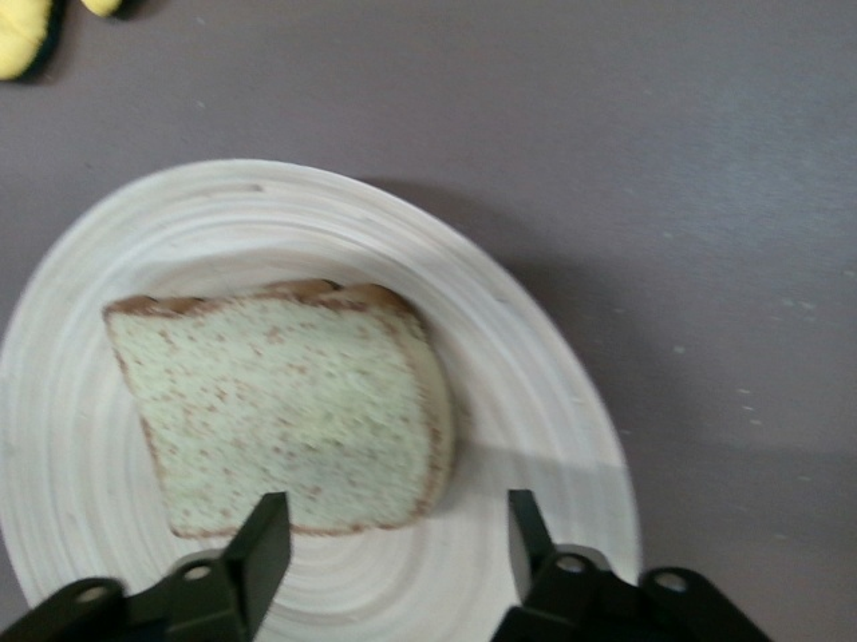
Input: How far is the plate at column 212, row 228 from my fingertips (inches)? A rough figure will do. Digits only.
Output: 6
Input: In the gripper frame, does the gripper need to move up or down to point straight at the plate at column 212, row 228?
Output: up
